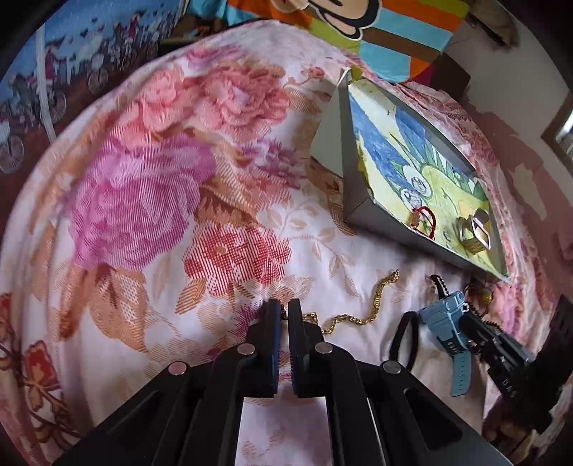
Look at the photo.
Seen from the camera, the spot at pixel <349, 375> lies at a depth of 61 mm.
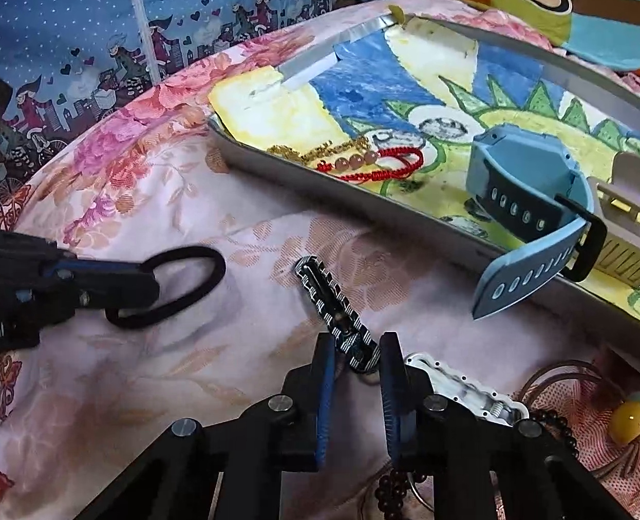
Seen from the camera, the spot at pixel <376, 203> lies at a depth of 121 mm.
